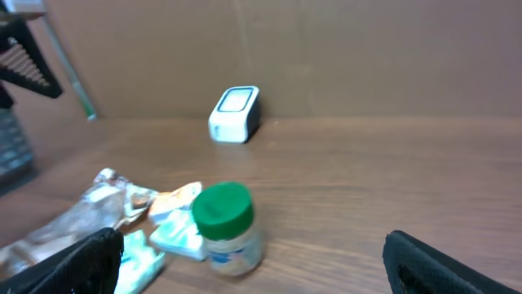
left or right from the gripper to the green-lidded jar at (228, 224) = Left
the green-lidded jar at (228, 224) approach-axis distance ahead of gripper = 0.125 m
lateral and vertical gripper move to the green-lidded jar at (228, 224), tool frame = Left 0.029 m, then down 0.101 m
